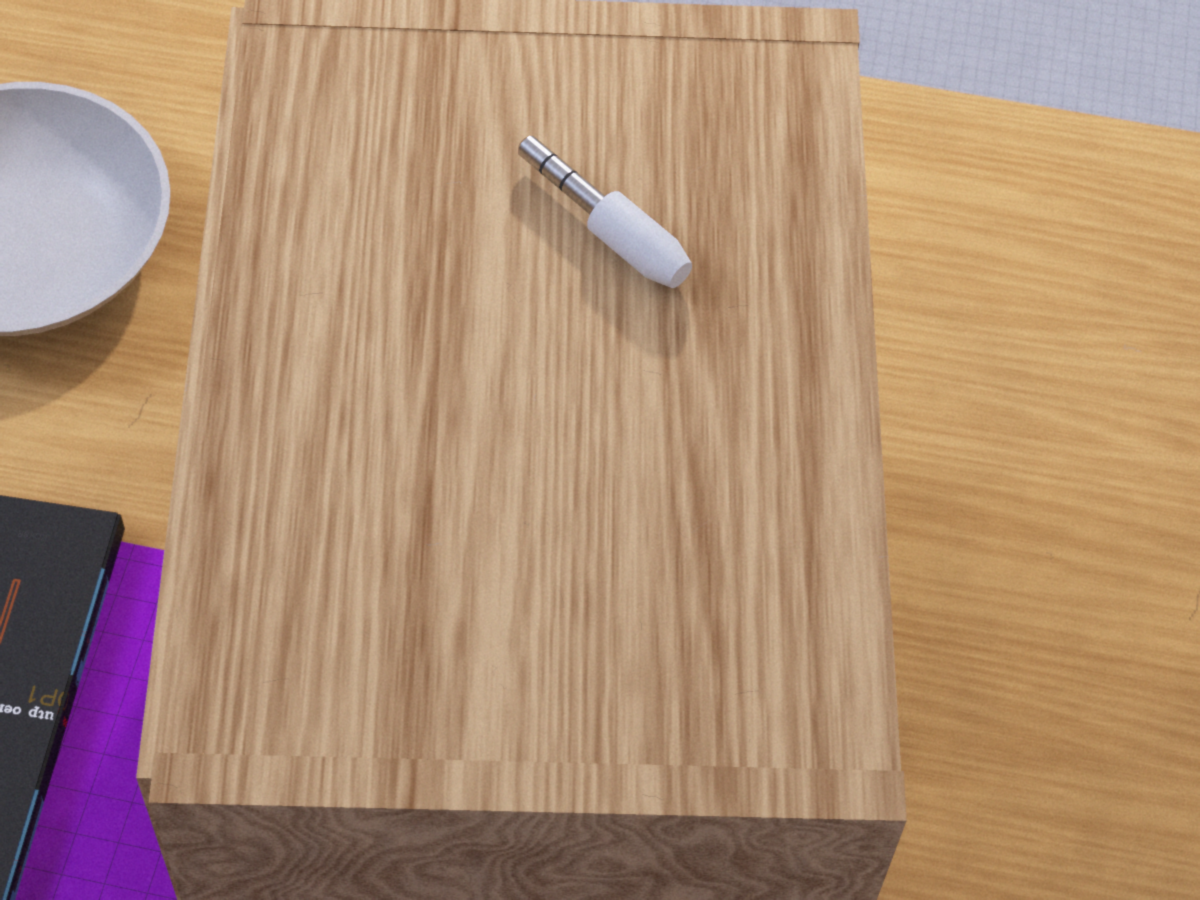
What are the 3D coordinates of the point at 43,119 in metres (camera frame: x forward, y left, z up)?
(0.880, 0.209, 0.124)

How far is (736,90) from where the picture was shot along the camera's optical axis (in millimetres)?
632

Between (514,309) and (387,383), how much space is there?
1.52 inches

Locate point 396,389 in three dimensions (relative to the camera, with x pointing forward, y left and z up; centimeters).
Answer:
(57.9, 5.0, 1.5)

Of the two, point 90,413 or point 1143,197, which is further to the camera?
point 1143,197

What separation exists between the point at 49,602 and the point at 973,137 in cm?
39.4

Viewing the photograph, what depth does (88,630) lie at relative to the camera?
0.780m

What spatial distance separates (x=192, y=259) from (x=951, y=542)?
0.975 feet

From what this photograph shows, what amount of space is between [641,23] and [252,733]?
0.231 m

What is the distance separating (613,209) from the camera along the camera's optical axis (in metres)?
0.594

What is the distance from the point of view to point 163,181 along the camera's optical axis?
853 millimetres

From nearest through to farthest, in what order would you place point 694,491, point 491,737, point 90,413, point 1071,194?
point 491,737 → point 694,491 → point 90,413 → point 1071,194

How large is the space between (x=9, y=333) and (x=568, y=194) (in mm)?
294

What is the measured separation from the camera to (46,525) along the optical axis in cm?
79.6

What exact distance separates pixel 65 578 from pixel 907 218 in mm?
341

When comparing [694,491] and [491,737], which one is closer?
[491,737]

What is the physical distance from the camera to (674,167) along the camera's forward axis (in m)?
0.618

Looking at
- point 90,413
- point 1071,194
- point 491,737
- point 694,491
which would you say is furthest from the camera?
point 1071,194

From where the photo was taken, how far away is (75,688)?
77.4cm

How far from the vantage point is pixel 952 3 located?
7.028 ft

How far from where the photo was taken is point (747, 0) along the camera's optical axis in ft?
7.007

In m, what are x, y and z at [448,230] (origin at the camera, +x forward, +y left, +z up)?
(0.604, 0.039, 0.057)
